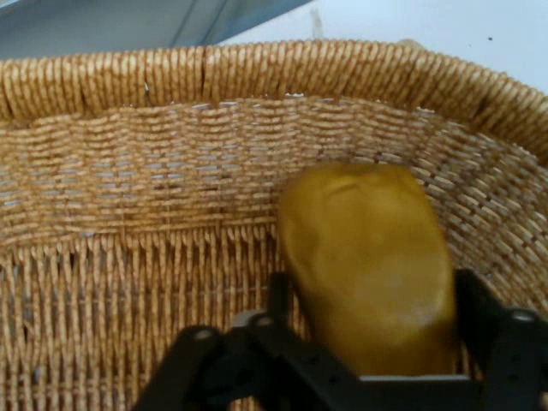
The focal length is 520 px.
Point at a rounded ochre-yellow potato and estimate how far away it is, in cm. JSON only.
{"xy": [364, 247], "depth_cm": 17.9}
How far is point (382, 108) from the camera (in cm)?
19.4
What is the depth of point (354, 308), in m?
0.170
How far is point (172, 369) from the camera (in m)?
0.115
